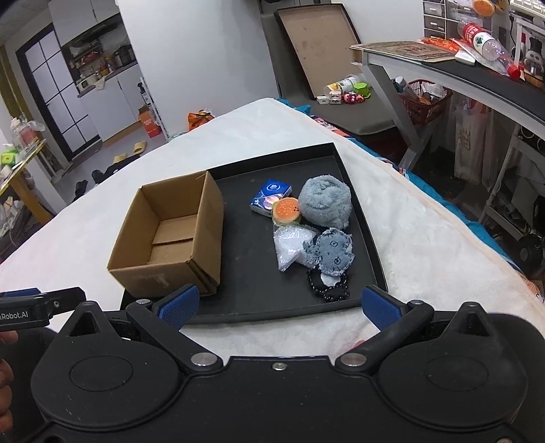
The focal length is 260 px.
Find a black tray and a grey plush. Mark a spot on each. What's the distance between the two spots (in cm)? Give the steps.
Black tray: pixel (254, 291), depth ≈ 33.8 cm
Grey plush: pixel (324, 197), depth ≈ 34.1 cm
Offset across the image ≈ 15.8 cm
Depth offset = 34.1 - 33.8 = 0.3 cm
Total distance = √(offset across the image² + depth offset²) = √(15.8² + 0.3²) = 15.8 cm
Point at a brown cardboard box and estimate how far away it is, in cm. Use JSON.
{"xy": [167, 245], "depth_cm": 40.9}
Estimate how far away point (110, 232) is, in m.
0.499
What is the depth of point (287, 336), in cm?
29.0
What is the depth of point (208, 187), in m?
0.369
